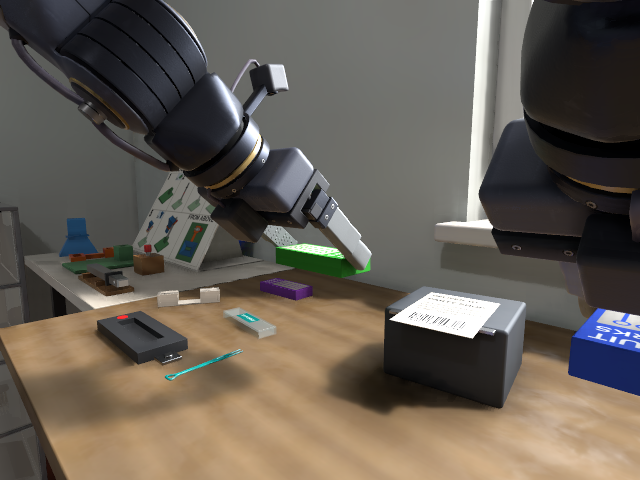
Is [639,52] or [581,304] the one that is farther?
[581,304]

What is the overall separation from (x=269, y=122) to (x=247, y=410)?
79.4 centimetres

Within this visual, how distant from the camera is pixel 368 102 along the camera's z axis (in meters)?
0.77

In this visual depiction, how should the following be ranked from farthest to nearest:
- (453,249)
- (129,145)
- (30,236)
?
1. (30,236)
2. (453,249)
3. (129,145)

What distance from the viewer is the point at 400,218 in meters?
0.74

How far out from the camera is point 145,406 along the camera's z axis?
1.160 ft

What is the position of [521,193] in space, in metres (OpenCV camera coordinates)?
(0.078, -0.018, 0.150)

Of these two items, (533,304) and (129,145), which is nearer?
(129,145)

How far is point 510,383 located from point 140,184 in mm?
1627

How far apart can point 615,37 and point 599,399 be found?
0.40 metres

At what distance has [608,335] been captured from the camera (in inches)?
6.63

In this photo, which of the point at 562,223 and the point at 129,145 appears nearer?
the point at 562,223

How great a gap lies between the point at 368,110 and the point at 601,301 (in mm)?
688

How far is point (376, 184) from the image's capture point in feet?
2.54

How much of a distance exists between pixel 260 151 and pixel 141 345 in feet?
0.98

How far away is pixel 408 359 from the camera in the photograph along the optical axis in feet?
1.30

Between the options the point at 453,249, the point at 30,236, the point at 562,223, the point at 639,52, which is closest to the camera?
the point at 639,52

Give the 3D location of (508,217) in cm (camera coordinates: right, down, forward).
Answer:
(7.9, -0.9, 16.2)

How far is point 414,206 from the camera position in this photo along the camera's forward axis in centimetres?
71.9

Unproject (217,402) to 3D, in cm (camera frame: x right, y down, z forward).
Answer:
(-9.6, 15.2, 36.0)

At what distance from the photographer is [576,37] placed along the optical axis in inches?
3.29

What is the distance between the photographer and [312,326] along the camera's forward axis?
554 millimetres

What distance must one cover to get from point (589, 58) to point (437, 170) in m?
0.62
